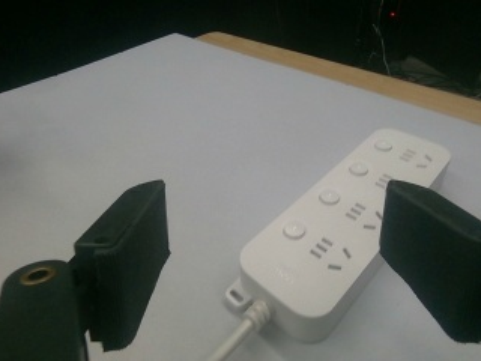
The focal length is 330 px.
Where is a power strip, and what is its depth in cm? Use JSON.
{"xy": [310, 259], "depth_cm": 20.3}
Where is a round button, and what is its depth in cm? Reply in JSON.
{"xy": [295, 229], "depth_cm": 22.1}
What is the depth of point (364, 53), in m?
1.891
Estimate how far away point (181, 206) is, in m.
0.290
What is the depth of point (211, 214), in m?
0.281
